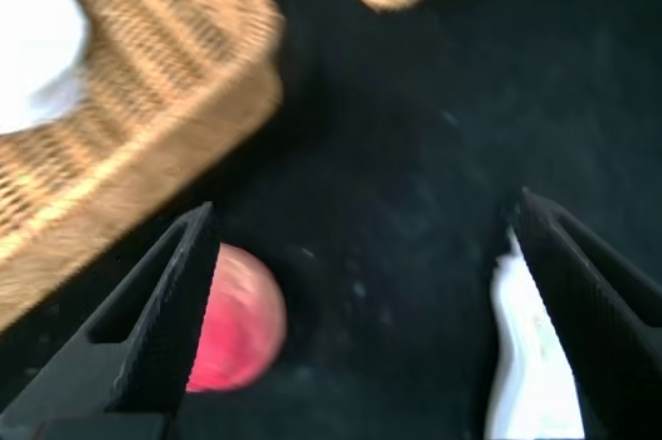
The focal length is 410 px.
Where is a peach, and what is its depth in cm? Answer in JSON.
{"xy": [230, 336], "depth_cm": 16.0}
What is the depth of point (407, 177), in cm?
23.9
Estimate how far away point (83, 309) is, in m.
0.22
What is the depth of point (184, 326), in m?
0.10
